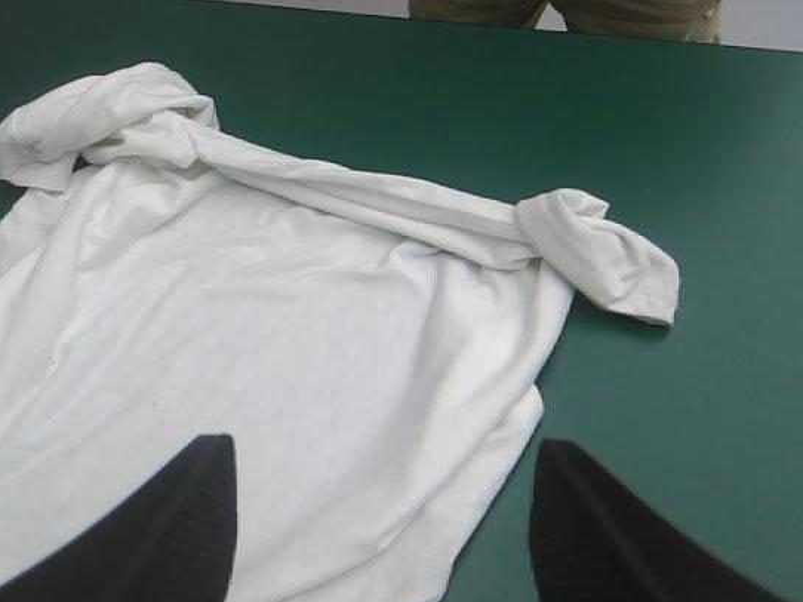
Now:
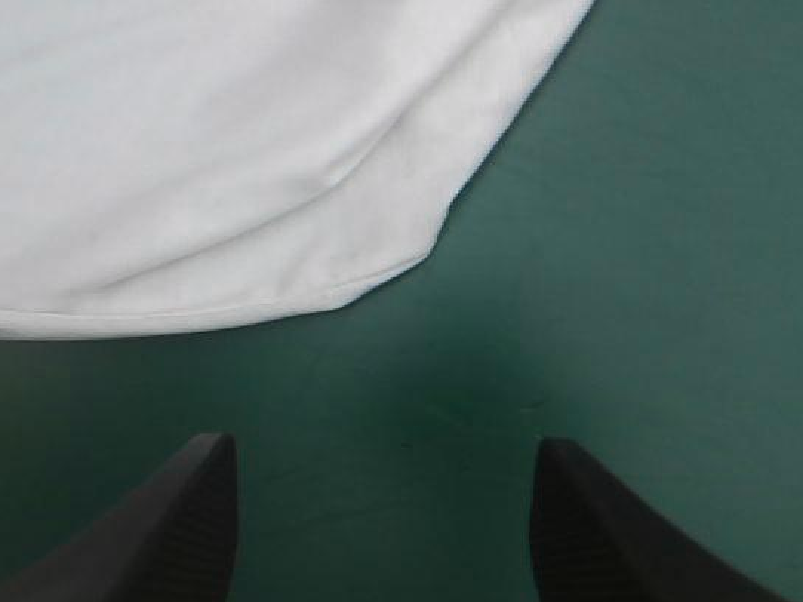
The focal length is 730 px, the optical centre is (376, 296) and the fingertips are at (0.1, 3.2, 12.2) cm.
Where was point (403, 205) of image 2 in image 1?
[425, 563]
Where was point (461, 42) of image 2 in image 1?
[454, 465]
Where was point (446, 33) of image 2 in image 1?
[446, 460]
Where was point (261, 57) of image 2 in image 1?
[341, 471]
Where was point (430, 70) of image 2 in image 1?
[438, 480]
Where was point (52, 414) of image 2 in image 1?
out of view
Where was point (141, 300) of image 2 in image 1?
out of view
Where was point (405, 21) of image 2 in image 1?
[423, 452]
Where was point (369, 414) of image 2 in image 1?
out of view
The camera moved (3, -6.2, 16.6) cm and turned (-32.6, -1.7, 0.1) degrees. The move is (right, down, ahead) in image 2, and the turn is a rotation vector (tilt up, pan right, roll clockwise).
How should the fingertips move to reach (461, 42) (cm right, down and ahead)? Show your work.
In image 1: (454, 465)
Lens distortion: small, but there's too little parallax to triangulate reliably
Estimated depth ~ 23.9 cm
Right of the camera = (x - centre x) * depth / focal length = (461 - 376) * 23.9 / 730 = 2.8 cm
Down from the camera = (y - centre y) * depth / focal length = (42 - 296) * 23.9 / 730 = -8.3 cm
Offset = (right, down, depth) - fingertips = (2.8, -8.3, 23.9) - (0.1, 3.2, 12.2) = (2.7, -11.5, 11.7) cm
Would the fingertips close on that exact spot? no
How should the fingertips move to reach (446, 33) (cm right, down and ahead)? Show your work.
In image 1: (446, 460)
Lens distortion: small, but there's too little parallax to triangulate reliably
Estimated depth ~ 24.1 cm
Right of the camera = (x - centre x) * depth / focal length = (446 - 376) * 24.1 / 730 = 2.3 cm
Down from the camera = (y - centre y) * depth / focal length = (33 - 296) * 24.1 / 730 = -8.7 cm
Offset = (right, down, depth) - fingertips = (2.3, -8.7, 24.1) - (0.1, 3.2, 12.2) = (2.2, -11.9, 11.9) cm
Would the fingertips close on that exact spot? no
